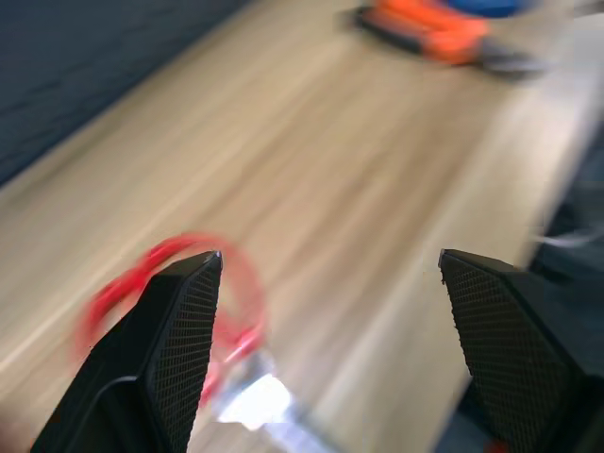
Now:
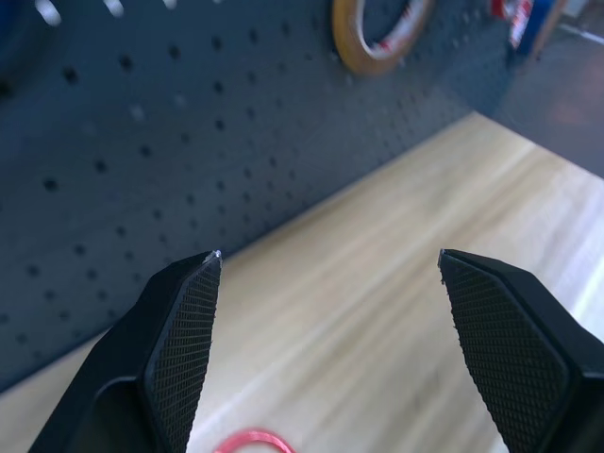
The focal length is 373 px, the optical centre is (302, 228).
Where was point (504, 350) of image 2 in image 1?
on the gripper
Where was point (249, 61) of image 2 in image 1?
out of view
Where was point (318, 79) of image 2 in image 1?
out of view
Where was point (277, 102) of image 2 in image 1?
out of view
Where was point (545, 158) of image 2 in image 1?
out of view
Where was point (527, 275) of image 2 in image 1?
on the gripper
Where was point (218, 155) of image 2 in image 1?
out of view
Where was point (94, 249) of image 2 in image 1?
out of view
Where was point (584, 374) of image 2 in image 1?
on the gripper
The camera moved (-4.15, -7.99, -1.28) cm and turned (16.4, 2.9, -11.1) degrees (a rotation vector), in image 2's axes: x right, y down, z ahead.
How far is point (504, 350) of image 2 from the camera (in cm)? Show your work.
In image 1: it moves with the camera, so can't triangulate
Depth by eye ≈ 7.3 cm
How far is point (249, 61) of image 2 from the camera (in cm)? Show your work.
In image 1: out of view, so can't triangulate
Depth by eye ≈ 21.7 cm
